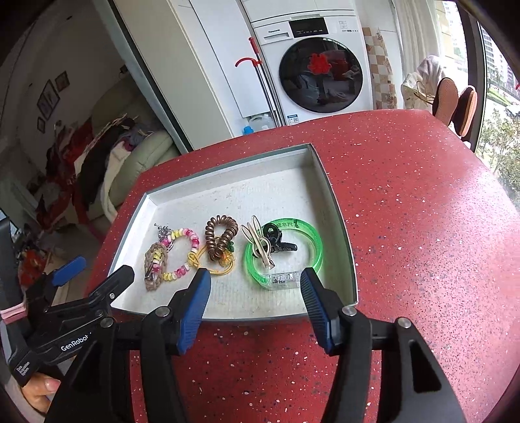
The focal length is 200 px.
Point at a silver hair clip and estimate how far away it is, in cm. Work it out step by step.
Position in the image: (253, 232)
Edge pixels: (248, 222), (271, 268)
Apparent size = √((271 - 248)² + (268 - 222)²) = 51 px
True size ≈ 5.1 cm
Distance = focal length × true size / apparent size = 200 × 5.1 / 51 = 20.0 cm
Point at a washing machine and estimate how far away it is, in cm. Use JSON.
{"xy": [315, 55], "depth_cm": 76.3}
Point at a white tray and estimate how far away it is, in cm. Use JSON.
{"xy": [286, 182], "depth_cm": 26.0}
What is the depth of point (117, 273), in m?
0.136
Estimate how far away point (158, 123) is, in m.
1.063
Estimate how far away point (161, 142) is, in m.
0.948
